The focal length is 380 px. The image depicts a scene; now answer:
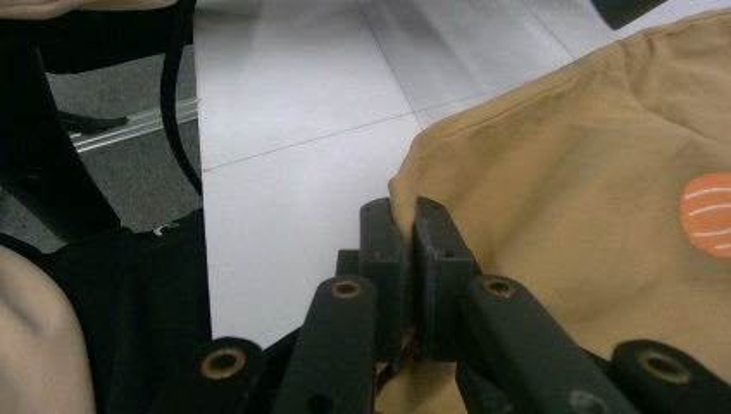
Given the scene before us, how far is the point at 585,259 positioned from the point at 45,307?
27.9 cm

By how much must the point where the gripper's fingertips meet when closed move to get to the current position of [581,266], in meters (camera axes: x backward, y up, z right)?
(-0.014, -0.012, 0.065)

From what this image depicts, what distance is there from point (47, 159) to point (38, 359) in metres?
0.192

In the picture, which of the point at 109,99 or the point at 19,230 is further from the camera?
the point at 109,99

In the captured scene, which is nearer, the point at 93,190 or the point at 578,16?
the point at 578,16

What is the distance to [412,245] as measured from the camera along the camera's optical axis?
96mm

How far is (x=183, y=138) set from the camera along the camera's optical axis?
1070 mm

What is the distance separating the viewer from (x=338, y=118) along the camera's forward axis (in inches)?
7.50

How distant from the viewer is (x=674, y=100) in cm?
17.7

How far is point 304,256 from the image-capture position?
0.506ft

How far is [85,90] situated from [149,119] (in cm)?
30.0

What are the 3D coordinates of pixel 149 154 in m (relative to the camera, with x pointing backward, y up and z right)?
(-1.056, 0.152, -0.610)

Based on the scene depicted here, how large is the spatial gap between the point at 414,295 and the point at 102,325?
0.231 meters

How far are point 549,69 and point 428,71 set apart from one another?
0.208 feet

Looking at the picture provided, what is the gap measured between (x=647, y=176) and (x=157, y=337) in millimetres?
270

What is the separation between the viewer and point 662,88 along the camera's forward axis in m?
0.181

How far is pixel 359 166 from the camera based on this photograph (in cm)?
17.5

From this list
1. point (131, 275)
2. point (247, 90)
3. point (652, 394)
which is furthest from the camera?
point (131, 275)

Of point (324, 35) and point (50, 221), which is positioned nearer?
point (324, 35)

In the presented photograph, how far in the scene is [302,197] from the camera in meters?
0.168

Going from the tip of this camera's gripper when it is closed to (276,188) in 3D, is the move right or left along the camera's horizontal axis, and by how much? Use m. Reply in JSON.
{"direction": "left", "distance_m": 0.049}

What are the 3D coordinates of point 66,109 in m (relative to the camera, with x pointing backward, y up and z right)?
(-1.163, 0.308, -0.933)

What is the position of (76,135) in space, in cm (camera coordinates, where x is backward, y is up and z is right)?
(-108.7, 21.2, -84.2)

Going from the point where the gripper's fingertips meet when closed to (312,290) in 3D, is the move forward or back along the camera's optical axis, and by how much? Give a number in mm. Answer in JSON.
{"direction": "forward", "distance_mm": 34}

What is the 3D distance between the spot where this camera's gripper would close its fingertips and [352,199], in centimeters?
5.7

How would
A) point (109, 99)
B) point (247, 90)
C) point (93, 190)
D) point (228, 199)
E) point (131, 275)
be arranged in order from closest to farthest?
point (228, 199) → point (247, 90) → point (131, 275) → point (93, 190) → point (109, 99)

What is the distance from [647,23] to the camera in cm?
20.9
